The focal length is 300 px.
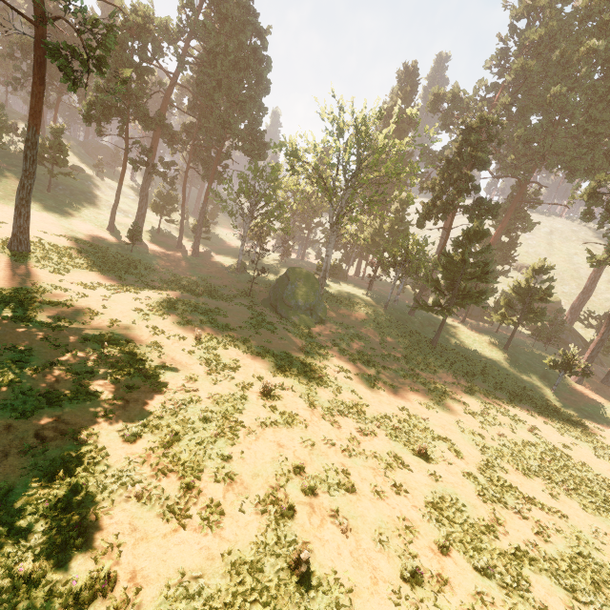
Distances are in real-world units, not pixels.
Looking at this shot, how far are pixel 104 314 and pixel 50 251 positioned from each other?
12398mm

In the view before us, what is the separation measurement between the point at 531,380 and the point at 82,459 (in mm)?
39562

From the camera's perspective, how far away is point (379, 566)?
9.53 m

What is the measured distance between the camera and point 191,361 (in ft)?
57.3

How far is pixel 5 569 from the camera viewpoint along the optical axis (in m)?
6.77

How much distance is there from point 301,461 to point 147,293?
1986 centimetres

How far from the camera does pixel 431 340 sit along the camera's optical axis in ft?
119

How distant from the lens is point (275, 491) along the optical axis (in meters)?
11.0

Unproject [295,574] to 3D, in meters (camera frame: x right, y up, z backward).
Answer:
(-0.25, -7.46, -8.45)

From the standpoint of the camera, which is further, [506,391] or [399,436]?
[506,391]

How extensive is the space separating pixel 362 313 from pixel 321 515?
28.0 meters

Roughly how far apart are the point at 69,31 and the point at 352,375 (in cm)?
7009

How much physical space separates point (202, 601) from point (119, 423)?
685 centimetres

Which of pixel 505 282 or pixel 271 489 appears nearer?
pixel 271 489

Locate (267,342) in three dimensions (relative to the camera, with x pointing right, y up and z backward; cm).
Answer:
(-291, -291, -2356)

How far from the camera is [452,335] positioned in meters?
39.3

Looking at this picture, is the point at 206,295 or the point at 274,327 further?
the point at 206,295

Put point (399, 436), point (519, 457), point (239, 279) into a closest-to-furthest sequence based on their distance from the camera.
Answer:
1. point (399, 436)
2. point (519, 457)
3. point (239, 279)

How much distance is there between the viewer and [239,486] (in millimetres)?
10758

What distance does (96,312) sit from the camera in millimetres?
19312

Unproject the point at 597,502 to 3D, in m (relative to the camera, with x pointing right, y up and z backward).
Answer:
(15.83, -10.72, -16.53)

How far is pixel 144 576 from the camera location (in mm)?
7508

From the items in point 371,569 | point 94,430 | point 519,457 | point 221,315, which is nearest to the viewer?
point 371,569
